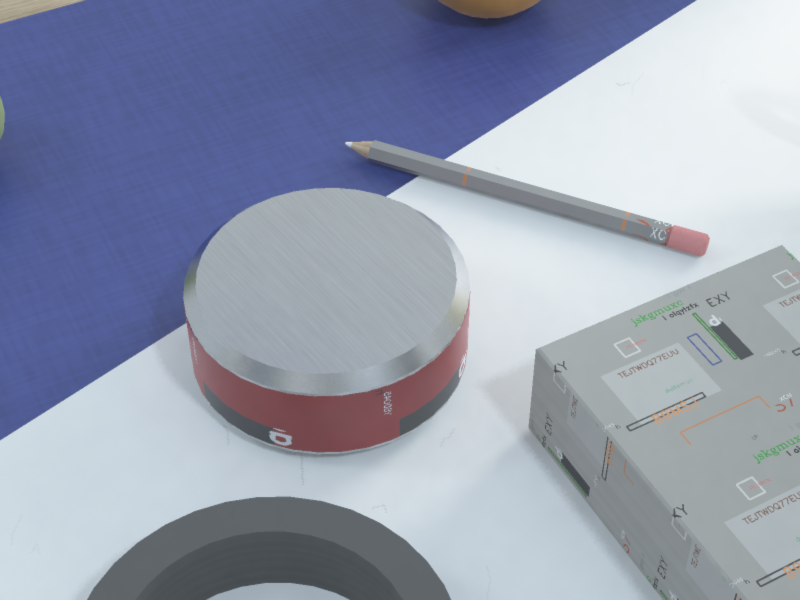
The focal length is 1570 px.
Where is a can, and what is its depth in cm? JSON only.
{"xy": [328, 320], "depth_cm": 44.9}
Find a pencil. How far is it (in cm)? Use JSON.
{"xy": [535, 197], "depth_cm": 52.8}
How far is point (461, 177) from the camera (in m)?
0.535
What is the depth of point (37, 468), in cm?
45.6
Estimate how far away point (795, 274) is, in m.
0.460
